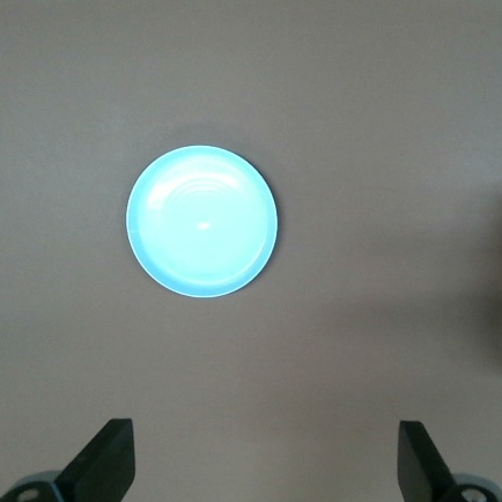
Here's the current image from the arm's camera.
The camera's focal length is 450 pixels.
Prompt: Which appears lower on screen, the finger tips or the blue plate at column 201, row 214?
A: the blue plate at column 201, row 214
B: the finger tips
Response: B: the finger tips

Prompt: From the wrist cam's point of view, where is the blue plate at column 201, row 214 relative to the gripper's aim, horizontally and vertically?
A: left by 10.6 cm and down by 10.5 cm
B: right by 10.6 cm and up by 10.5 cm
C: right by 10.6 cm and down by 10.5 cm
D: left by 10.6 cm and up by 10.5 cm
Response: D: left by 10.6 cm and up by 10.5 cm

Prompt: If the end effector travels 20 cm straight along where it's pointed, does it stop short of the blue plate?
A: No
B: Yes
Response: B: Yes

